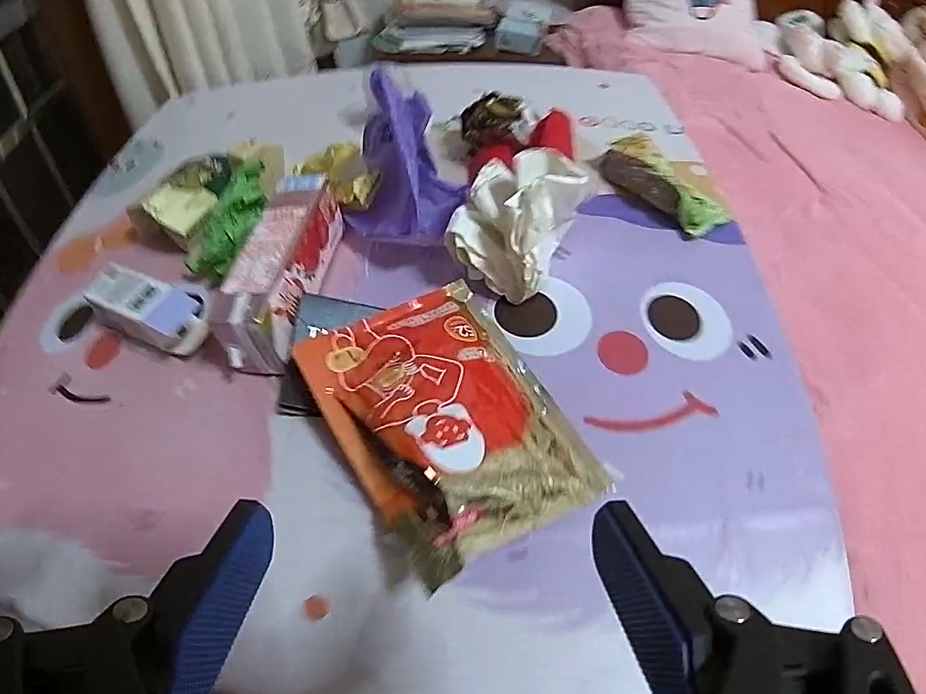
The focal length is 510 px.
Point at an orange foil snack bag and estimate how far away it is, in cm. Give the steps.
Position in the image: (440, 409)
Opposite edges: (354, 473), (530, 374)
Apparent span = √((530 − 354)² + (473 − 374)²) = 202 px
Physical span ≈ 11.5 cm
Depth = focal length × physical span ÷ apparent span = 510 × 11.5 ÷ 202 = 29.0 cm
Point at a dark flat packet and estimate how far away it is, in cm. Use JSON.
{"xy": [316, 334], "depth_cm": 30.0}
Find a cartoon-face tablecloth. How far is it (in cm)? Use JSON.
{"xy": [737, 494], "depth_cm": 25.2}
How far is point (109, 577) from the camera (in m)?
0.242
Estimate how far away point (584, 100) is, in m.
0.520
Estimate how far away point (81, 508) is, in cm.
26.8
